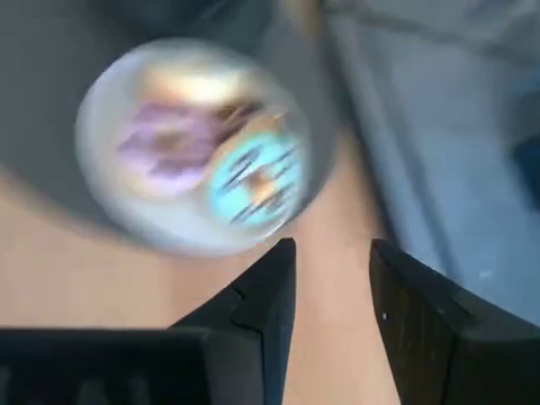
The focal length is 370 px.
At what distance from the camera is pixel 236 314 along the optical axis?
64 mm

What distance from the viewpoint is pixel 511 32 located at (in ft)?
10.457

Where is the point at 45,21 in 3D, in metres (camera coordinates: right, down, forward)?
(-0.187, -0.151, 0.322)

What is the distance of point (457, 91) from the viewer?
2451mm

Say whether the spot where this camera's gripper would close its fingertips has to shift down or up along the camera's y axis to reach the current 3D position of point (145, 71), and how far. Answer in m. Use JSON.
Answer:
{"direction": "up", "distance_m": 0.129}

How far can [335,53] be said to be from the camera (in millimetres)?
475

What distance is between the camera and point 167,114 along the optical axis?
30.9 centimetres

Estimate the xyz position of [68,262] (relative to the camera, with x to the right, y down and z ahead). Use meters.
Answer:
(-0.143, 0.043, 0.274)

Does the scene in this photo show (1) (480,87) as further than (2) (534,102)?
No

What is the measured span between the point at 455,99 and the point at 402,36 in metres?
0.560

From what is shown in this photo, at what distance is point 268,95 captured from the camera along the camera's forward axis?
1.246ft

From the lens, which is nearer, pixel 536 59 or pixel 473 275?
pixel 473 275

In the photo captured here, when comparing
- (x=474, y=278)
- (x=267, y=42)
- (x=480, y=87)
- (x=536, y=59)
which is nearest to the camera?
(x=267, y=42)

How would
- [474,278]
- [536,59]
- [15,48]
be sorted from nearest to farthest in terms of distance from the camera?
[15,48]
[474,278]
[536,59]

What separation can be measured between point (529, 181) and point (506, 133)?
42.3cm

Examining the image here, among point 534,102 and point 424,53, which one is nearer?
point 424,53

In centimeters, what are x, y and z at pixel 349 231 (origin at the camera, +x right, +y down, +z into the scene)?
(8.9, 3.2, 40.2)

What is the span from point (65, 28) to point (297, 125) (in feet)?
0.763

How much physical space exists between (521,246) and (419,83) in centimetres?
122.3

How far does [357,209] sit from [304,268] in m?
0.106

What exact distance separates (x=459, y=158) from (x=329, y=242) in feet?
6.999

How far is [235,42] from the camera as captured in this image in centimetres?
41.4

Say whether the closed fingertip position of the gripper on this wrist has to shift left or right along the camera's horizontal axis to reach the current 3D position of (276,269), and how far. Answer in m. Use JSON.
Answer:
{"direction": "left", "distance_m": 0.019}

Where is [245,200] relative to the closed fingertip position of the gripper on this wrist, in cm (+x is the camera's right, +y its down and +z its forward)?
(-4.0, -2.0, 20.2)

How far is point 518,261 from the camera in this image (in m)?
2.098

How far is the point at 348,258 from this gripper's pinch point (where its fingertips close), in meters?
0.292

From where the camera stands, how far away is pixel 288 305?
3.28 inches
